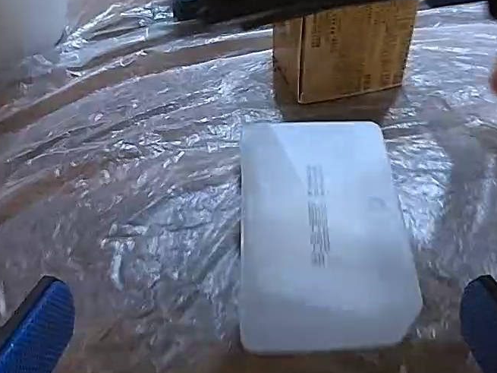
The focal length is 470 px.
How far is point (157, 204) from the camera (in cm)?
17.9
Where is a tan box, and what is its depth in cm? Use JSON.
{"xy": [350, 52], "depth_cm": 20.1}
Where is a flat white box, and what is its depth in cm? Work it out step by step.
Pixel: (325, 232)
Edge pixels: (240, 238), (410, 238)
Apparent size = 410 − 240 = 170 px
Physical size ≈ 5.3 cm
Distance = focal length × physical size / apparent size = 470 × 5.3 / 170 = 14.7 cm
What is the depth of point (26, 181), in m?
0.19
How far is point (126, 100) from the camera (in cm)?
22.1
